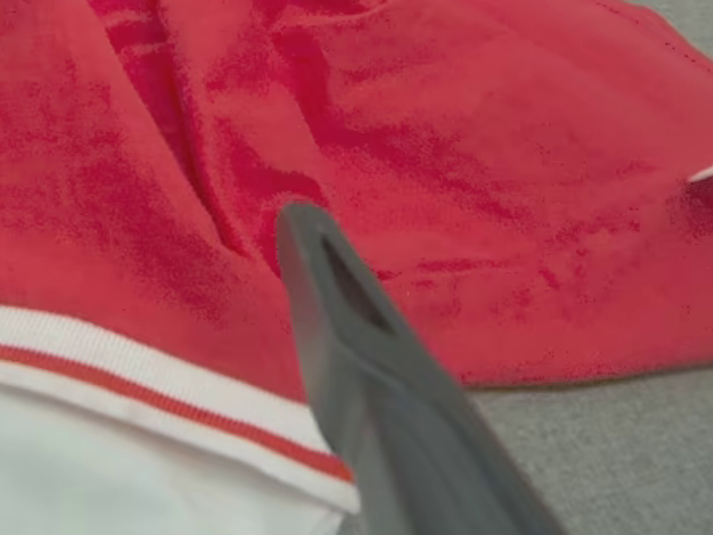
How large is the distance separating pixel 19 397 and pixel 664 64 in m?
0.224

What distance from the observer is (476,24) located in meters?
0.243

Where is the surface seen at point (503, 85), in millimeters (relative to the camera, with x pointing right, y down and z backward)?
(41, -52, -234)

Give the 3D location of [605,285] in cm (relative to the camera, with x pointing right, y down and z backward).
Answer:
(6.0, 0.4, -21.6)

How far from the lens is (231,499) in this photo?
0.477ft

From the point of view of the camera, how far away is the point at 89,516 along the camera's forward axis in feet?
0.446

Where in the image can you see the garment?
(156, 85)

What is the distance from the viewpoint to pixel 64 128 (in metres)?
0.172

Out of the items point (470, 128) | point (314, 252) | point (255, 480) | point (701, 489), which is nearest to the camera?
point (314, 252)

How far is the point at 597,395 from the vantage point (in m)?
0.206

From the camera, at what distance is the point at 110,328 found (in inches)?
5.97

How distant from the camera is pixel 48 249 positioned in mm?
162

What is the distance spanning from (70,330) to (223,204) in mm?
45

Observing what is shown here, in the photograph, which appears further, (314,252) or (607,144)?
(607,144)

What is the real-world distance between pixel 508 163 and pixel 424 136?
24 mm

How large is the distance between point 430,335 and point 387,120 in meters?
0.065

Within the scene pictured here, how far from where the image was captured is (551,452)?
192mm

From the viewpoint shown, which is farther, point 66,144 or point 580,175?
point 580,175
